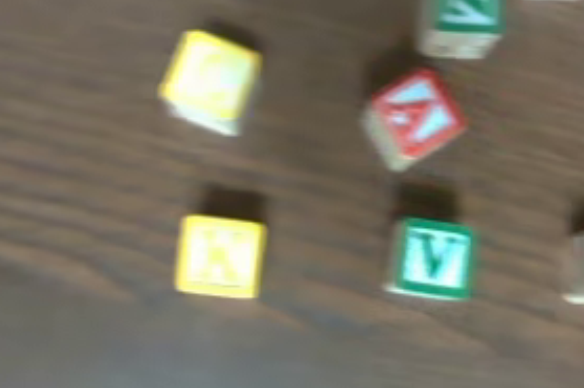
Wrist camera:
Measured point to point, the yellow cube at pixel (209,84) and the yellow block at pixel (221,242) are 6.3 cm apart.
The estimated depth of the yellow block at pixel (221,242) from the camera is 26.8 cm.
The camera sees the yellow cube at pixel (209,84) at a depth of 27.1 cm.
